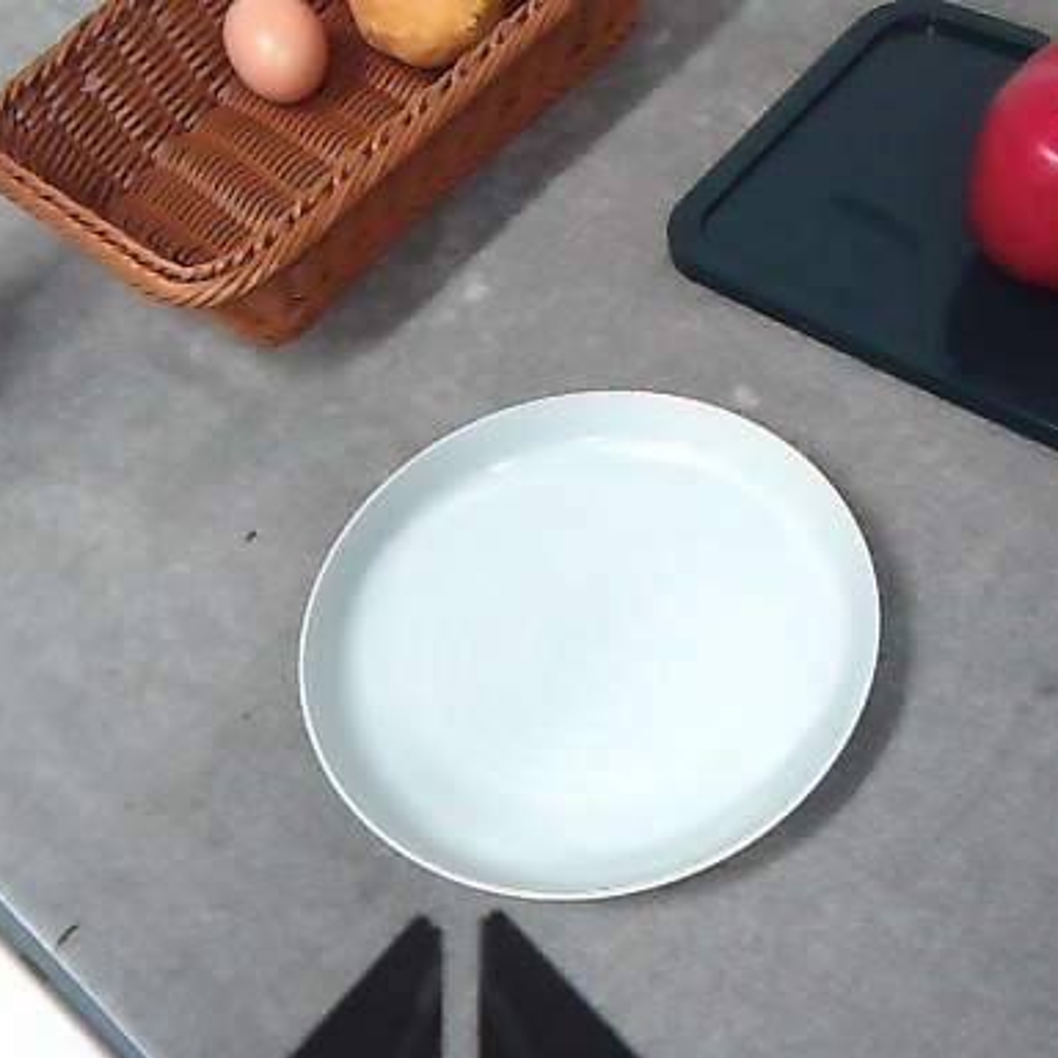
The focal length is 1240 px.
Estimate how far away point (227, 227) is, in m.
0.55
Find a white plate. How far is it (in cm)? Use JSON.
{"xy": [588, 648], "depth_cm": 40.7}
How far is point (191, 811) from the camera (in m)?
0.42
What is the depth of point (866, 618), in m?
0.38
